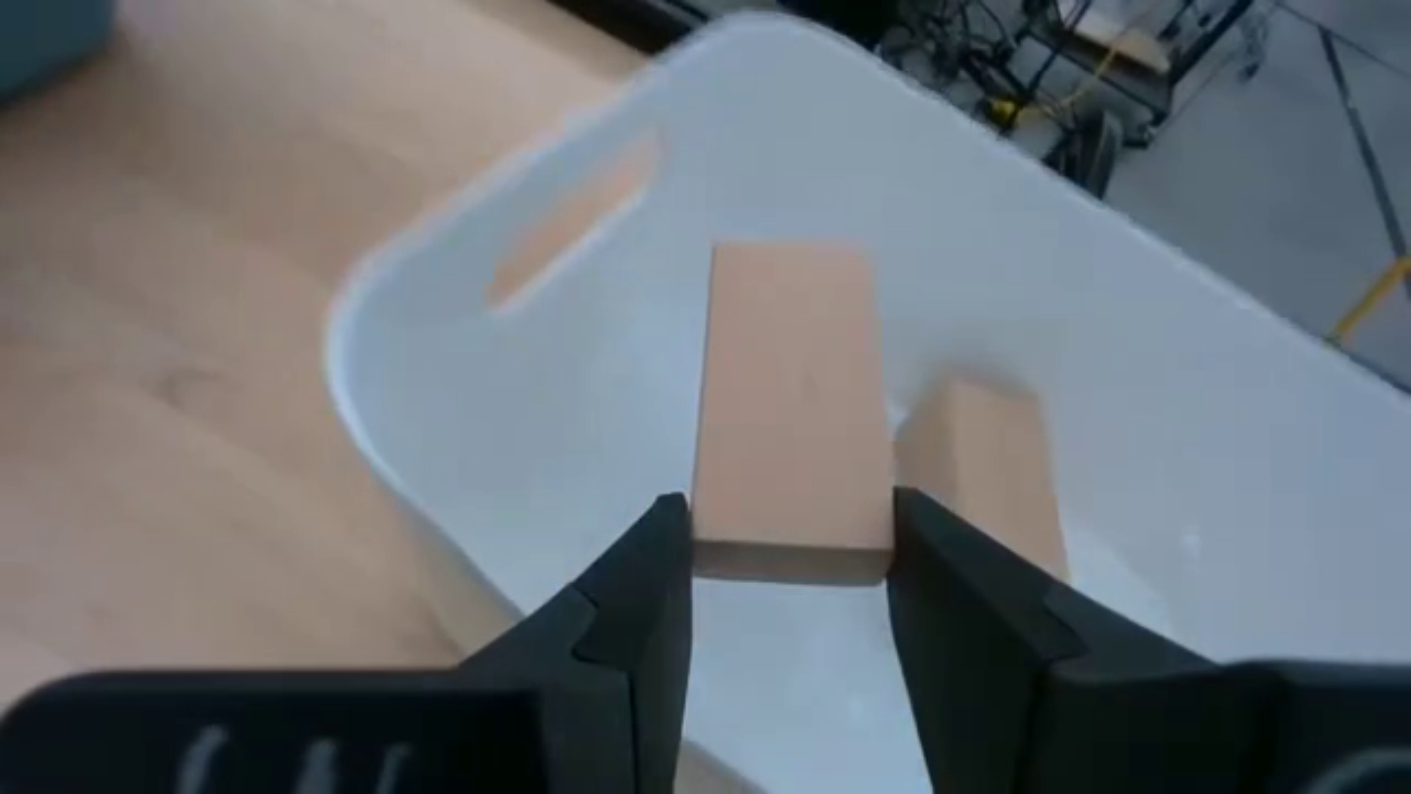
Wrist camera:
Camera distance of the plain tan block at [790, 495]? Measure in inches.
4.0 in.

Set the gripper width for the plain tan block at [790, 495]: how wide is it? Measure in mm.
28 mm.

